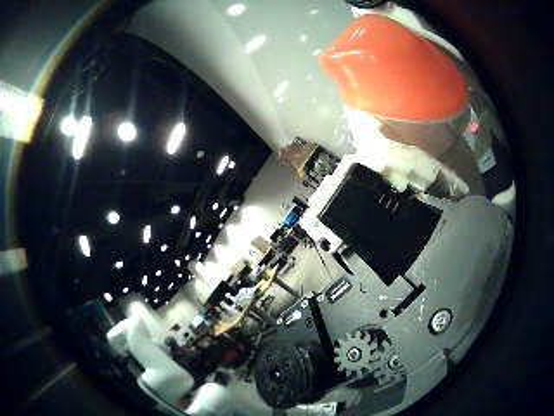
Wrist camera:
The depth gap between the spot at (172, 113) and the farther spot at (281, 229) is 413 centimeters.
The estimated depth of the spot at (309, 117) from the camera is 131 centimeters.
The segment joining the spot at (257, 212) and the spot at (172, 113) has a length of 522 centimeters.
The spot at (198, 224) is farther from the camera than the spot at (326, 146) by 337 centimeters.
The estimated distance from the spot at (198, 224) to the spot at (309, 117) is 559 centimeters.
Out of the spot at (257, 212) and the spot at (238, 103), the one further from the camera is the spot at (257, 212).
